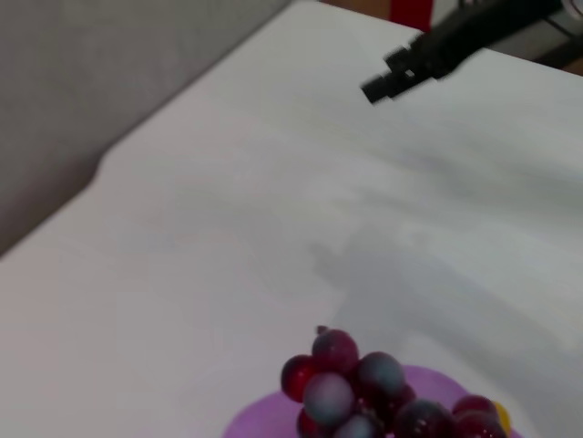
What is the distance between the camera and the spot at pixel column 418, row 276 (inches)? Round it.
About 19 in from the camera.

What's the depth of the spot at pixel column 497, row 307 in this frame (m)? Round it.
Maybe 0.45 m.

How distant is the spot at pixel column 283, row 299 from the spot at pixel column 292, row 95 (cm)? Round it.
Best guess: 28 cm.

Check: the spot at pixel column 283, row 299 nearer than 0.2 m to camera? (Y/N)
N

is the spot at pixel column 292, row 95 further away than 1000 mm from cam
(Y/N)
N

